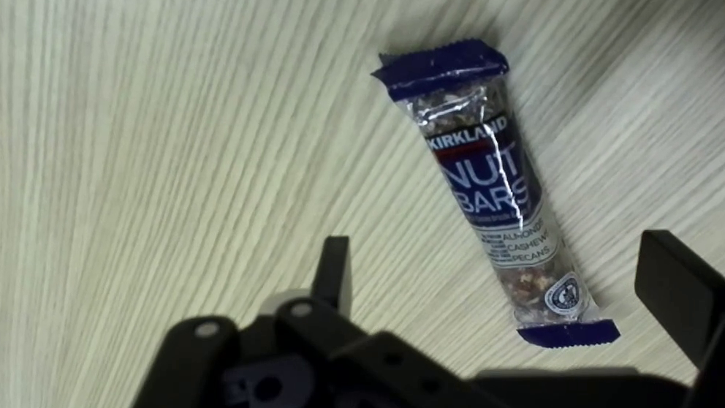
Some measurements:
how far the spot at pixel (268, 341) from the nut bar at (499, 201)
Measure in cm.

11.3

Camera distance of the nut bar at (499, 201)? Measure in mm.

197

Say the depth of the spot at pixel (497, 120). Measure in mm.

180

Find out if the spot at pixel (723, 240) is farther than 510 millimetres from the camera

no

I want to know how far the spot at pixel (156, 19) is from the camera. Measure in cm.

20.3

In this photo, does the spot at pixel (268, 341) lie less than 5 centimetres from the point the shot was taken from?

no

